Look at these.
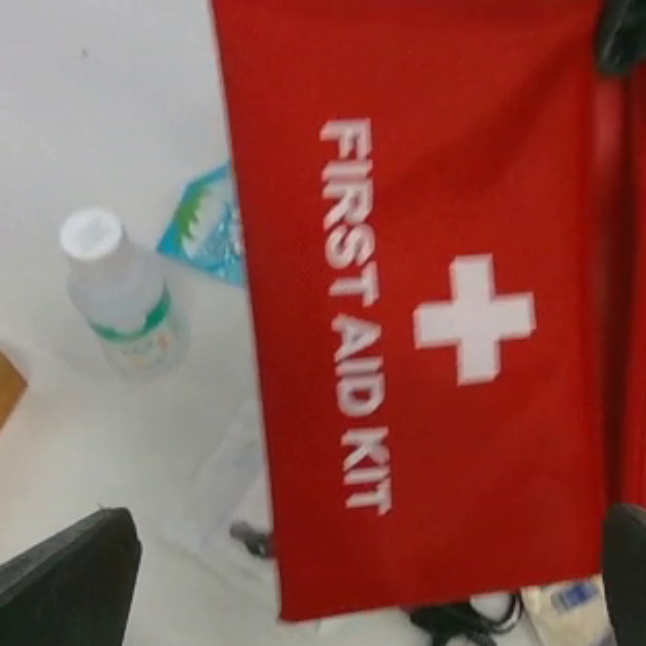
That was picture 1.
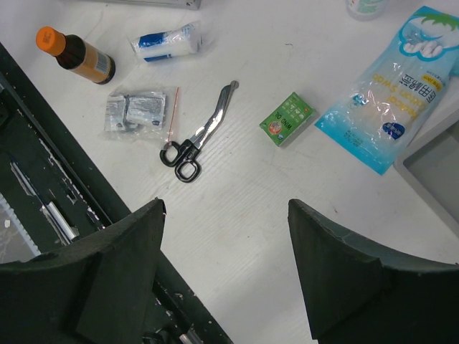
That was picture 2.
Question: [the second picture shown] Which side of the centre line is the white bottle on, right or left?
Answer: right

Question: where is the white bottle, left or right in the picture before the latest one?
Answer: left

